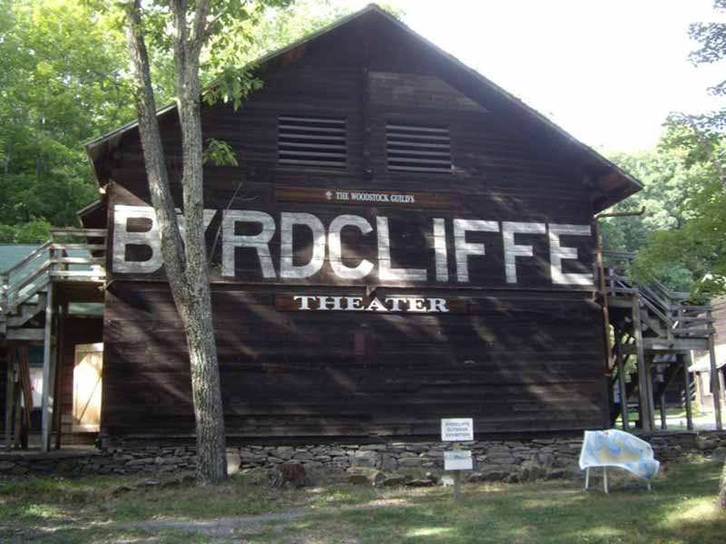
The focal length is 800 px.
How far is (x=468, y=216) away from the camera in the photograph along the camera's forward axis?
1859 cm

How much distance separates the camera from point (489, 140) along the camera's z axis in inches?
753

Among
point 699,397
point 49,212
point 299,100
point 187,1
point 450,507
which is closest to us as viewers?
point 450,507

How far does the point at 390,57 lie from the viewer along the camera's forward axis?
1895 cm

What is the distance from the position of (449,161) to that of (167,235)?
24.0 ft

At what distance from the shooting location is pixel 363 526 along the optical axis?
10898mm

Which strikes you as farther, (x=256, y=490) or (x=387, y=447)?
(x=387, y=447)

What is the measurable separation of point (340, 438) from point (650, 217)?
35632mm

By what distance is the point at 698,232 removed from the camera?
12422mm

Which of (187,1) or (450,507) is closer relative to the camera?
(450,507)

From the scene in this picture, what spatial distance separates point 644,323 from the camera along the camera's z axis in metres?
20.1

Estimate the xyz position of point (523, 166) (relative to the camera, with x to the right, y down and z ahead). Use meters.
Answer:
(3.82, -2.52, 19.16)

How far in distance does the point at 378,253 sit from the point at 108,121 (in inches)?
761

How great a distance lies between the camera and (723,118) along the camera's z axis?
12906 millimetres

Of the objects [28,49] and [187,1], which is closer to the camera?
[187,1]

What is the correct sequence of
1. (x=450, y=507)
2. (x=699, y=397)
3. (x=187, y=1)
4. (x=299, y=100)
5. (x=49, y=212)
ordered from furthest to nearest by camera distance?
(x=699, y=397) > (x=49, y=212) > (x=299, y=100) > (x=187, y=1) > (x=450, y=507)

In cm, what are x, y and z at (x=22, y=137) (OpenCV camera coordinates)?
(-1412, -558, 3331)

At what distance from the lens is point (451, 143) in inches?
745

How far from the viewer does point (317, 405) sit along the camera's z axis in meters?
17.1

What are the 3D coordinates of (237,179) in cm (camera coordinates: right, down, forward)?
(-276, -204, 1764)

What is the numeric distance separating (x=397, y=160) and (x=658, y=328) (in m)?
7.76

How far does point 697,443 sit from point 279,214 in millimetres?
11404

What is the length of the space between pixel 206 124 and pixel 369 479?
8468mm
